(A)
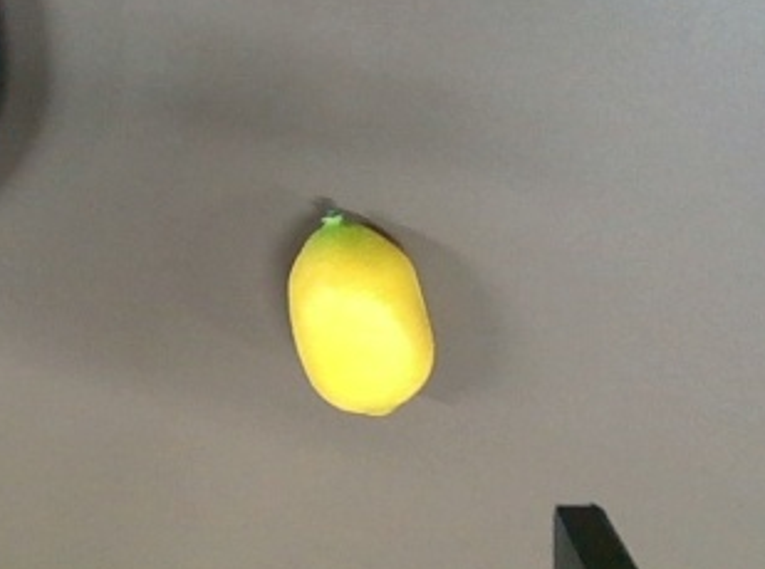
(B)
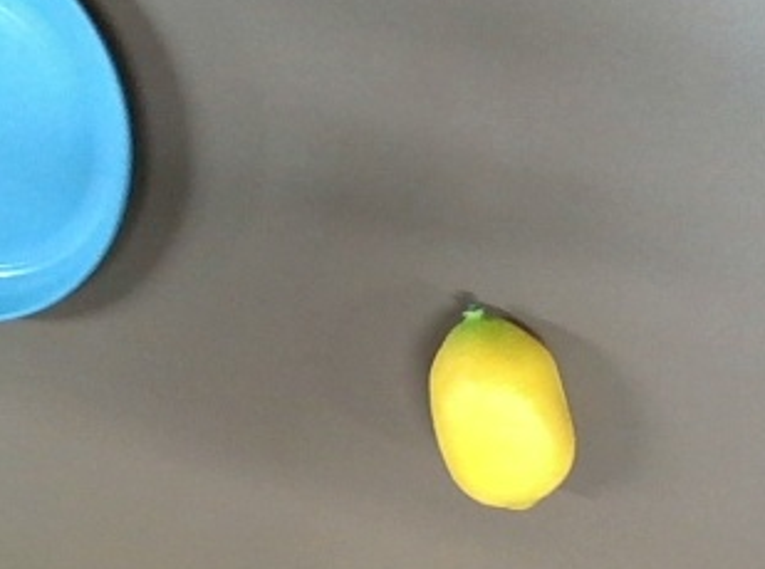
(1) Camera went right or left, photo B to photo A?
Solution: right
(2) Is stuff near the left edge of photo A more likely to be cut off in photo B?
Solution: no
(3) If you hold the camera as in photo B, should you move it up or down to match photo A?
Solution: down
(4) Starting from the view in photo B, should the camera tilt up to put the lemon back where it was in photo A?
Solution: no
